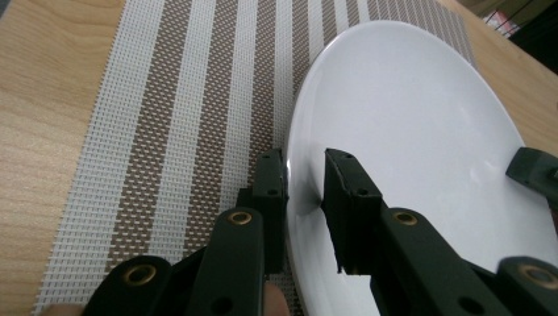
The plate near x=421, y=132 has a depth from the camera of 18.1 centimetres.
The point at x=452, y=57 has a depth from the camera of 18.2 centimetres.
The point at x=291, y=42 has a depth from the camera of 16.0 centimetres.
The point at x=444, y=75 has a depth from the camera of 18.6 centimetres.
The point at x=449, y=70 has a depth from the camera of 18.6 centimetres.
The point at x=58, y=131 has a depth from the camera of 9.2 centimetres.
